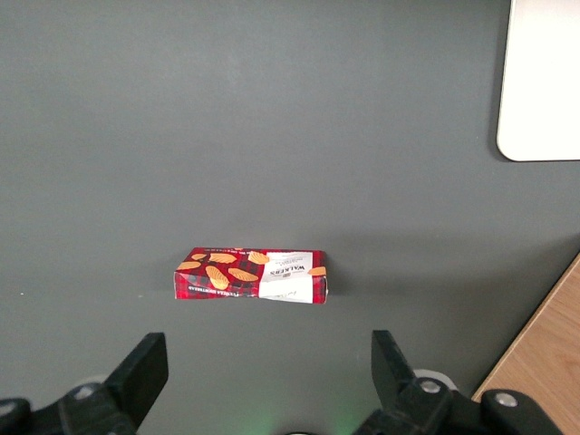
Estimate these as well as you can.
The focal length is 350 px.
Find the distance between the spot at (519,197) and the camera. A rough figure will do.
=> It's 54 cm away.
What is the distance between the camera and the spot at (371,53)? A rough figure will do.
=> It's 50 cm away.
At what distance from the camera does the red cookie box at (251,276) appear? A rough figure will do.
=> Looks like 51 cm.
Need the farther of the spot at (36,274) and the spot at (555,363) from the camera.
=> The spot at (36,274).
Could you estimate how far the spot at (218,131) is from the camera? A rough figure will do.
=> I'd estimate 54 cm.
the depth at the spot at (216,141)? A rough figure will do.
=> Roughly 54 cm.
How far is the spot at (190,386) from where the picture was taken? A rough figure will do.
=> Close to 64 cm.
